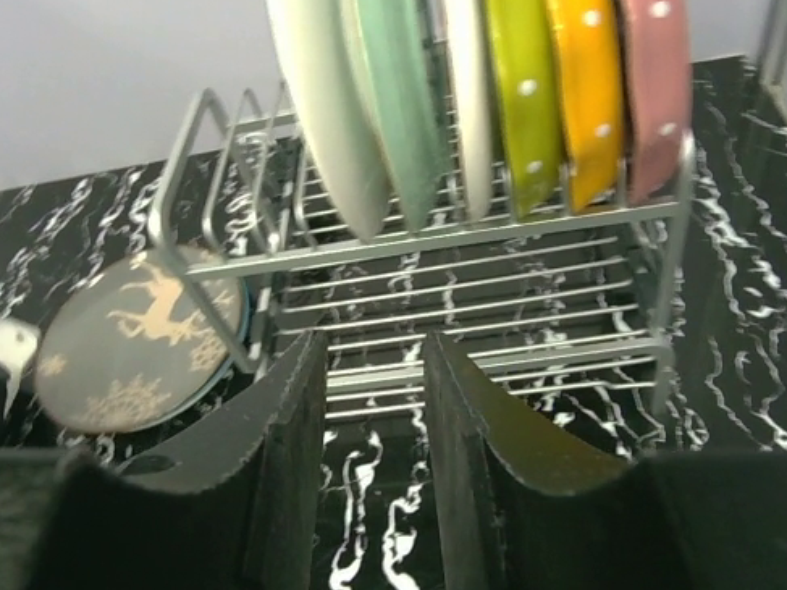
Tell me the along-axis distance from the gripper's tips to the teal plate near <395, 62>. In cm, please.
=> Estimated 16.5 centimeters.
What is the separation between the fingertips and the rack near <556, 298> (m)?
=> Looks like 0.437 meters.
